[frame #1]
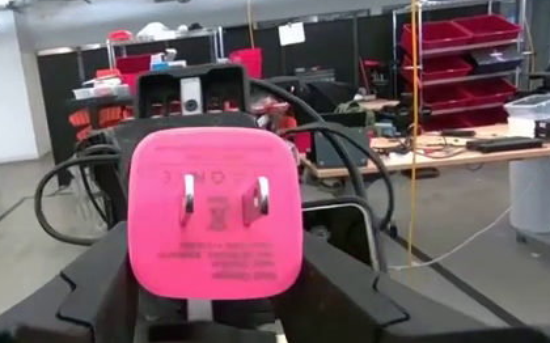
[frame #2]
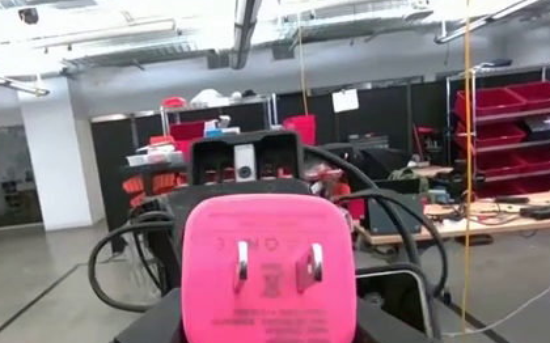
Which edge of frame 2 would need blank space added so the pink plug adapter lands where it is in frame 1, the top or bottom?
bottom
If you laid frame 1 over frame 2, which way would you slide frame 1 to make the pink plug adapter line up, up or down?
down
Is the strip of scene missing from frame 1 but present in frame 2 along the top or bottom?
top
